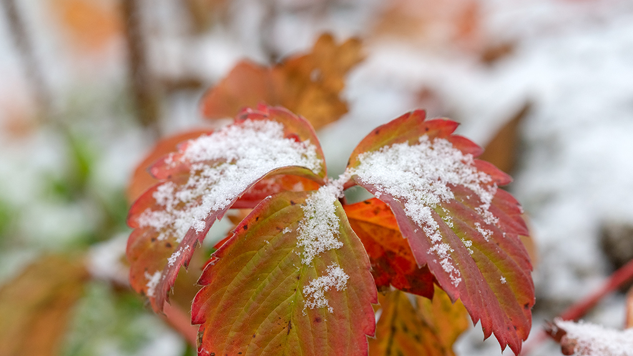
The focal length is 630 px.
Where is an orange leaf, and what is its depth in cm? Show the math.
Position in the image: (213, 189)
Edge pixels: (129, 261), (300, 117)
Size in pixels = √((300 - 129)² + (261 - 117)²) = 224 px
Physical size ≈ 4.2 cm
Distance = focal length × physical size / size in pixels = 630 × 4.2 / 224 = 11.8 cm
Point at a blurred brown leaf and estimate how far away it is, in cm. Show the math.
Position in the image: (290, 83)
Edge pixels: (201, 105), (362, 59)
Size in pixels = √((362 - 201)² + (105 - 59)²) = 167 px
Physical size ≈ 4.3 cm
Distance = focal length × physical size / size in pixels = 630 × 4.3 / 167 = 16.2 cm
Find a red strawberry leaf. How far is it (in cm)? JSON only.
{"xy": [286, 315], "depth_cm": 10.7}
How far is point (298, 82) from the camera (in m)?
0.163
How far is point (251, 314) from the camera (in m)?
0.107
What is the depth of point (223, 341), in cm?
10.7
